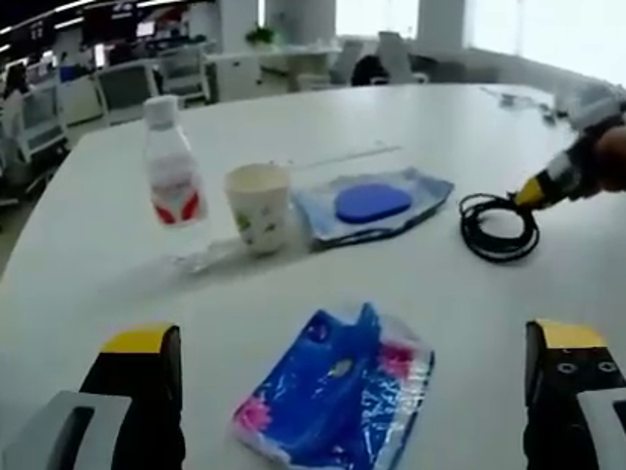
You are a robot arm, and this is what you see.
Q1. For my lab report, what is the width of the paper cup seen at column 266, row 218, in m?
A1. Looks like 0.057 meters.

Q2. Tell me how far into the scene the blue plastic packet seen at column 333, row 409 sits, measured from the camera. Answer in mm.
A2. Its depth is about 173 millimeters.

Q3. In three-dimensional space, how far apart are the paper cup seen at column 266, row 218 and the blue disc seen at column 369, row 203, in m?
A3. About 0.151 meters.

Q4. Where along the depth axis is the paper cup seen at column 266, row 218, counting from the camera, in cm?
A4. I'd say 31.5 centimeters.

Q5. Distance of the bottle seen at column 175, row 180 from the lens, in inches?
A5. 10.1 inches.

